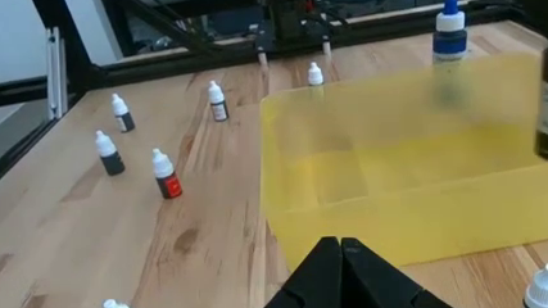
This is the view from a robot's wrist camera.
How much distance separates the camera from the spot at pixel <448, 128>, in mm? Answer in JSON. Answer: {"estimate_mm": 404}
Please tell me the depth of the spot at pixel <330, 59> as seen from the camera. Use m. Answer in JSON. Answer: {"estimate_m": 0.680}
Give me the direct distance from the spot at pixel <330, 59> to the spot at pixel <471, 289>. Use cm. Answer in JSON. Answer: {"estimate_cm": 49.7}
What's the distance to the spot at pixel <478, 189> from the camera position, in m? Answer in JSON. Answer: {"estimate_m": 0.236}
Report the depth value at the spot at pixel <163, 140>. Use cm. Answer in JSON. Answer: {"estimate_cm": 52.8}
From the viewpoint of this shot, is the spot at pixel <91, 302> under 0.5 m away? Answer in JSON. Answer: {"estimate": true}
